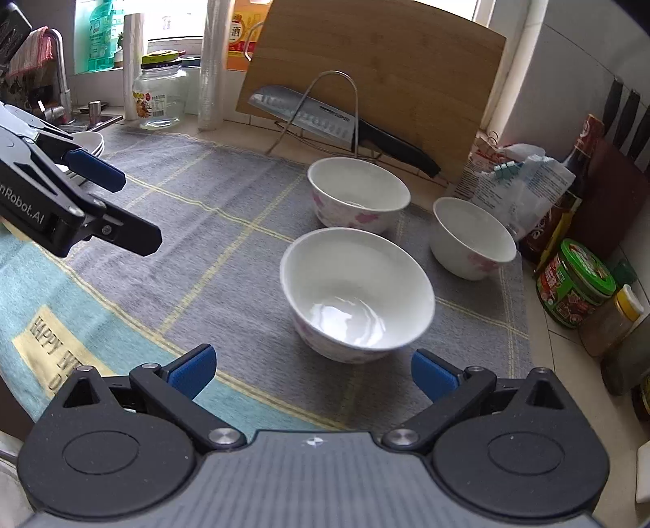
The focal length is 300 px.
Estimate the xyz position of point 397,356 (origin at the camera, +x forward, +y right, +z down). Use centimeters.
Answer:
(23.3, 6.7, 6.4)

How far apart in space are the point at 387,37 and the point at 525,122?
251 mm

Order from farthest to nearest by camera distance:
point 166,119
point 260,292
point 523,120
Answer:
point 166,119, point 523,120, point 260,292

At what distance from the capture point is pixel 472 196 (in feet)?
1.313

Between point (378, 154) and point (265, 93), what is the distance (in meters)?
0.195

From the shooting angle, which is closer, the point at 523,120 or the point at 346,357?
the point at 346,357

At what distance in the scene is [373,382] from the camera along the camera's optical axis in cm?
21.3

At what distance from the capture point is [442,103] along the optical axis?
334 mm

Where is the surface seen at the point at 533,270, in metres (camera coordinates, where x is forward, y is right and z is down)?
(0.364, 0.327, -0.011)

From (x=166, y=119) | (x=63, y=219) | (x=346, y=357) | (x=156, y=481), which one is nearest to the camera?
(x=156, y=481)

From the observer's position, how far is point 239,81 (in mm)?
465

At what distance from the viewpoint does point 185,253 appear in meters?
0.271

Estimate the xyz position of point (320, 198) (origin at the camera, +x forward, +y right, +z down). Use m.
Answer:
(0.288, 0.006, -0.078)

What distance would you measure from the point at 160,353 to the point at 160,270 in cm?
8.5

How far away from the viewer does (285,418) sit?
7.31 inches

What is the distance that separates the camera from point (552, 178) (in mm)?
289

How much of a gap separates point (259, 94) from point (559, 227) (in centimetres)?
46.9

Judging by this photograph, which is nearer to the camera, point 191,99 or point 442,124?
point 442,124

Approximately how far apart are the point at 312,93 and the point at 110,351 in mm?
402

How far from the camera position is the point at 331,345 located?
0.585ft

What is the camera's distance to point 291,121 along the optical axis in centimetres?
40.2

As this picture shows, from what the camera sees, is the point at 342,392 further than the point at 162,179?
No

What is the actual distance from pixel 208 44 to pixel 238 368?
501 millimetres
